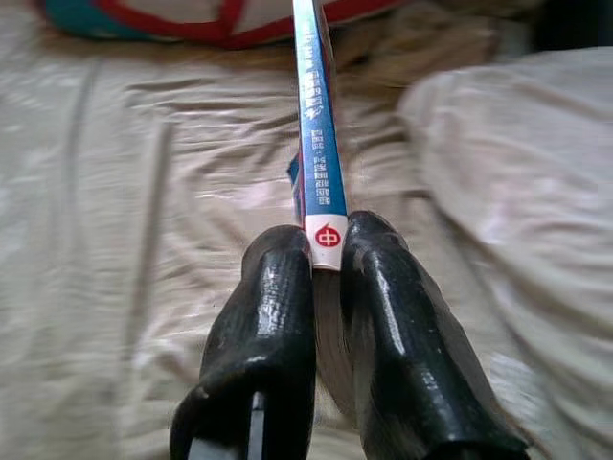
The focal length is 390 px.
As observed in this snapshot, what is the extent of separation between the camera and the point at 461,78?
0.500 metres

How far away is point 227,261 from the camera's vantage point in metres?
0.432

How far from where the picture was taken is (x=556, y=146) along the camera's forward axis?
0.406 meters

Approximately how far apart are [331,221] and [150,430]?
0.309 m

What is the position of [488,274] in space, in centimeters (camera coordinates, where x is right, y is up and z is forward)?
(18.6, -5.0, 38.5)

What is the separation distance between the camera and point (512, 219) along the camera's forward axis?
0.372 m

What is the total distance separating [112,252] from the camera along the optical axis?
1.463ft

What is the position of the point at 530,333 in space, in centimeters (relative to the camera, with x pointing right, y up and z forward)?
(19.8, -9.5, 33.3)

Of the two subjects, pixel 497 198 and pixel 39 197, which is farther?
pixel 39 197

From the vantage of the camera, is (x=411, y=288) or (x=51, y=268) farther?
(x=51, y=268)

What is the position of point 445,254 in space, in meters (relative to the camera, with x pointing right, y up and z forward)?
(0.161, -0.033, 0.435)

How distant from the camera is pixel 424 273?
0.070 meters

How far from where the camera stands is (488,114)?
0.453 meters

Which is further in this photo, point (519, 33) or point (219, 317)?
point (519, 33)

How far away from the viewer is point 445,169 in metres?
0.462

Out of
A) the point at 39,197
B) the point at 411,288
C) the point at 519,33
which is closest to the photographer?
the point at 411,288

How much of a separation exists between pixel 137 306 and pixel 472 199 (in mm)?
377

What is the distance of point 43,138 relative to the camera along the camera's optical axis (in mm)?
586

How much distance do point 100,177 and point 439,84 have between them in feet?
1.586

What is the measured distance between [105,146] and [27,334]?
11.91 inches

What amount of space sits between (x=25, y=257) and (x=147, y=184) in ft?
0.541

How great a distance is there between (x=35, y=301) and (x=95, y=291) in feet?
0.200

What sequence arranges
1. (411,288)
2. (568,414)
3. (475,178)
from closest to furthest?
(411,288) < (568,414) < (475,178)
